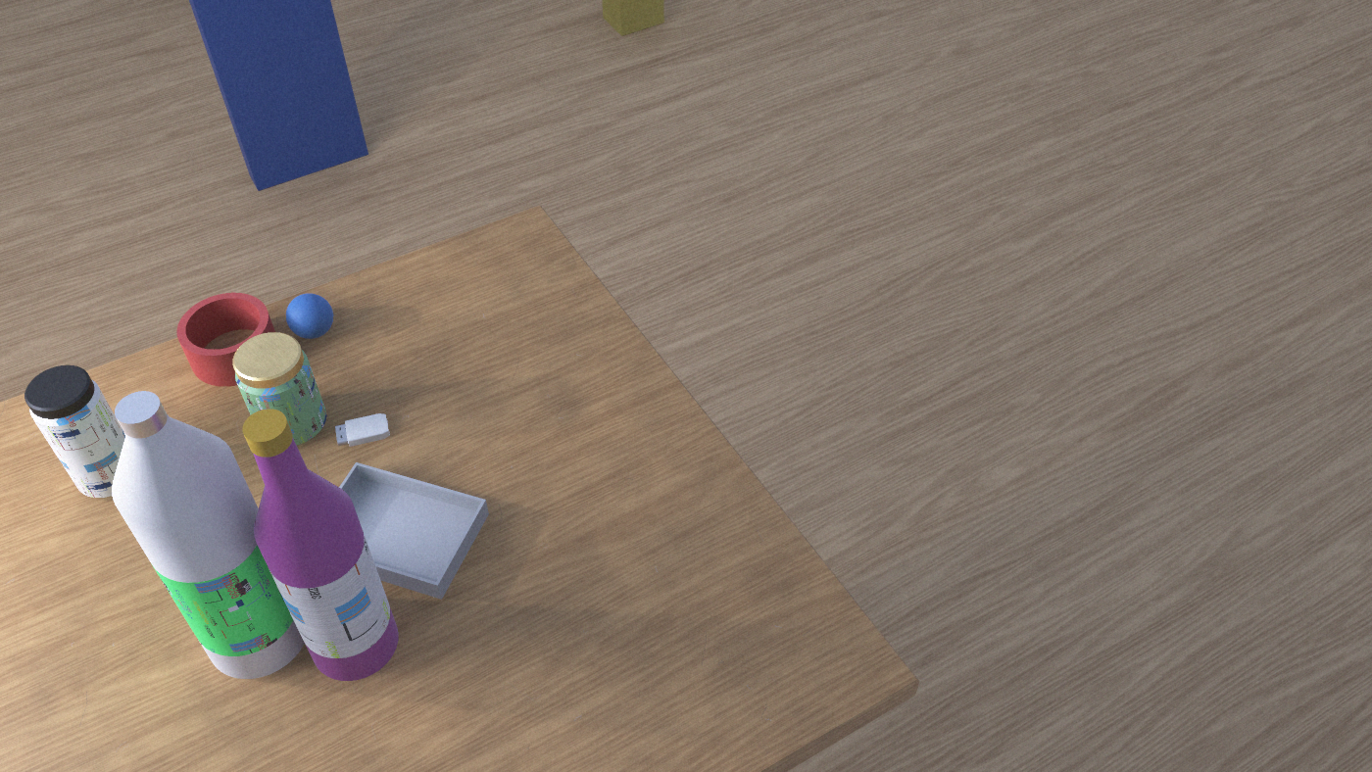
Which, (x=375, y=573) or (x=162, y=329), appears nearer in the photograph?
(x=375, y=573)

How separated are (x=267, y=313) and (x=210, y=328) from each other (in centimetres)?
8.0

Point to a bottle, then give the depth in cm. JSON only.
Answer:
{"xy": [318, 557], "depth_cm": 88.3}

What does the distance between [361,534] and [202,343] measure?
0.47 meters

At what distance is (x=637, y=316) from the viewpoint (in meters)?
2.33

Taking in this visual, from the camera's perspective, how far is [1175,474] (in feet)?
6.78

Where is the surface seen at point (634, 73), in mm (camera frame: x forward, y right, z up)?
(2885, -126, 766)

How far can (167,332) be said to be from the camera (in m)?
2.30

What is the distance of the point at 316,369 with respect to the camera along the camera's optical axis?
4.136 ft

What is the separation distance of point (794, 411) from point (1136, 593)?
0.66m

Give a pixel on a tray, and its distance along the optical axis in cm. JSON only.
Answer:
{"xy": [414, 527], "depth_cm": 112.1}

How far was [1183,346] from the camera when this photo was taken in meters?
2.27

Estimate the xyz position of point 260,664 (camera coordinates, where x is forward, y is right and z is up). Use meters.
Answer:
(1.007, -0.365, -0.239)

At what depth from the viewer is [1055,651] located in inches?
72.31

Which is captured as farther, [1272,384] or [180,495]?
[1272,384]

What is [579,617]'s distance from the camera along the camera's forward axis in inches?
41.73

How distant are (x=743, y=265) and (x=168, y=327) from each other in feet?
3.77

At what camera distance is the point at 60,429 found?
1.06m

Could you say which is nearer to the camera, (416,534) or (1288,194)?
(416,534)
